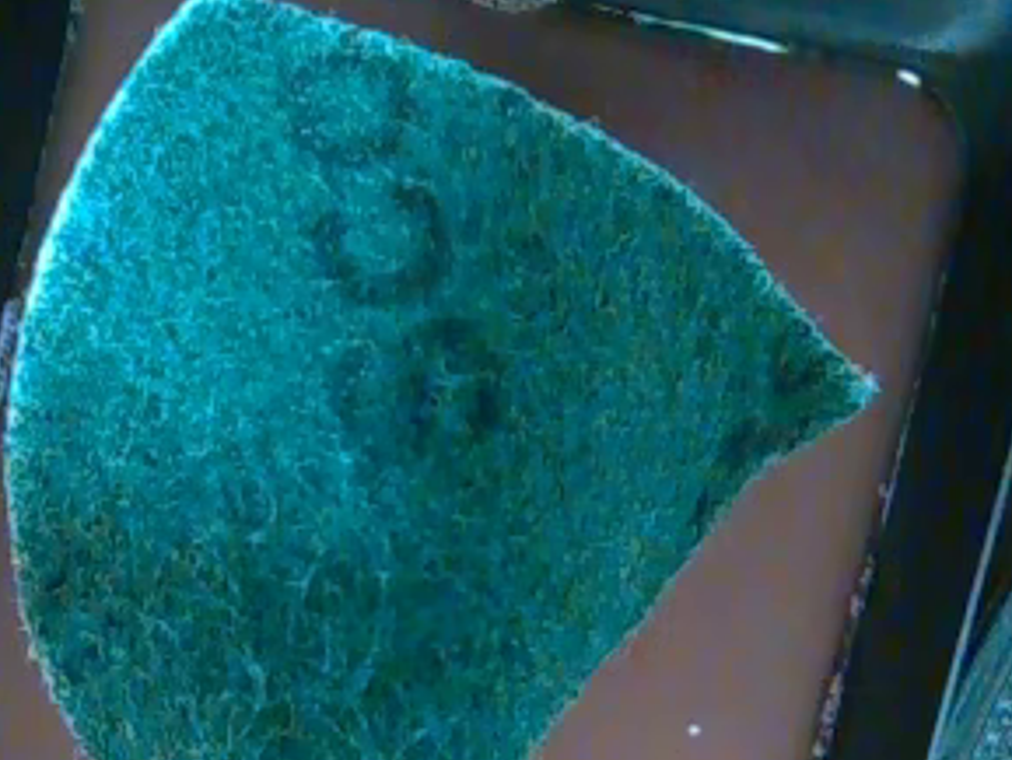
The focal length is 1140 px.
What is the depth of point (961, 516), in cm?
19.1
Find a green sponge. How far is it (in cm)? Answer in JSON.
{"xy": [421, 369], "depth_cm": 7.5}
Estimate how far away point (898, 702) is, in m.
0.197
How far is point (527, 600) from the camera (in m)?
0.074
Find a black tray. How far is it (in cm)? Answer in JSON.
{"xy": [912, 15], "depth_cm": 19.4}
